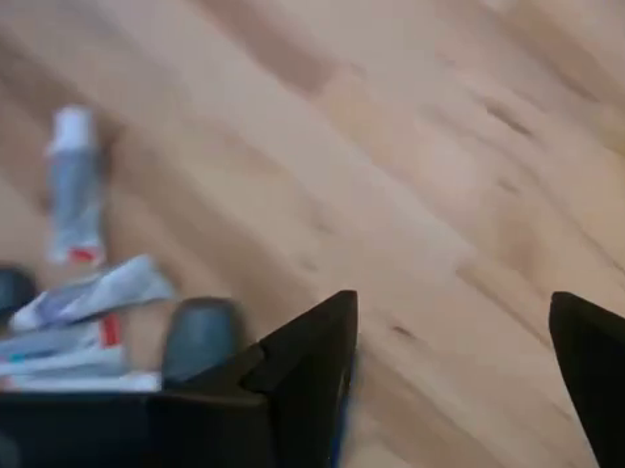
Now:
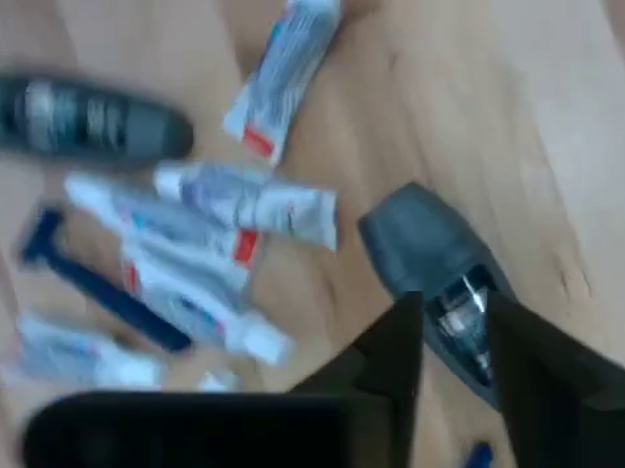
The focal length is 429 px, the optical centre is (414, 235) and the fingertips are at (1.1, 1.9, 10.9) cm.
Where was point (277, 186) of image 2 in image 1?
[106, 273]
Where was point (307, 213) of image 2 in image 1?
[137, 278]
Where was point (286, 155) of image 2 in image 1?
[108, 253]
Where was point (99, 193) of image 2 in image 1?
out of view
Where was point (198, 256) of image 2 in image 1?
[75, 358]
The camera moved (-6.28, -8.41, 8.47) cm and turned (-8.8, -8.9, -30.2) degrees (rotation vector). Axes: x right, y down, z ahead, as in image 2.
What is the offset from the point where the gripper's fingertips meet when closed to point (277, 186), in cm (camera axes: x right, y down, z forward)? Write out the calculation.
Match in image 1: (106, 273)
Lens distortion: small
Without the rotation = (106, 273) rotated by (8.8, 8.9, 30.2) degrees = (226, 76)
Shift in y = 76 − 186 = -110 px
Pixels from centre = 76 − 235 = -159 px
Depth = (focal length × move down − pixels from centre × move ahead) ÷ shift = (429 × (-8.41) − (-159) × 8.47) ÷ (-110) = (-3607.89 − (-1346.73)) ÷ (-110) = -2261.16 ÷ (-110) = 20.6 cm
Right of the camera = (x − centre x) × depth ÷ focal length = (277 − 414) × 20.6 ÷ 429 = -6.6 cm
Down from the camera = (y − centre y) × depth ÷ focal length = (186 − 235) × 20.6 ÷ 429 = -2.4 cm
Offset = (right, down, depth) − fingertips = (-6.6, -2.4, 20.6) − (1.1, 1.9, 10.9) = (-7.7, -4.3, 9.7) cm
Between the fingers? no
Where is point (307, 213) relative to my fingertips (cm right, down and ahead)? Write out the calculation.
Match in image 1: (137, 278)
Lens distortion: small
Without the rotation = (137, 278) rotated by (8.8, 8.9, 30.2) degrees = (248, 94)
Shift in y = 94 − 213 = -119 px
Pixels from centre = 94 − 235 = -141 px
Depth = (focal length × move down − pixels from centre × move ahead) ÷ shift = (429 × (-8.41) − (-141) × 8.47) ÷ (-119) = (-3607.89 − (-1194.27)) ÷ (-119) = -2413.62 ÷ (-119) = 20.3 cm
Right of the camera = (x − centre x) × depth ÷ focal length = (307 − 414) × 20.3 ÷ 429 = -5.1 cm
Down from the camera = (y − centre y) × depth ÷ focal length = (213 − 235) × 20.3 ÷ 429 = -1.0 cm
Offset = (right, down, depth) − fingertips = (-5.1, -1.0, 20.3) − (1.1, 1.9, 10.9) = (-6.2, -2.9, 9.4) cm
Between the fingers? no
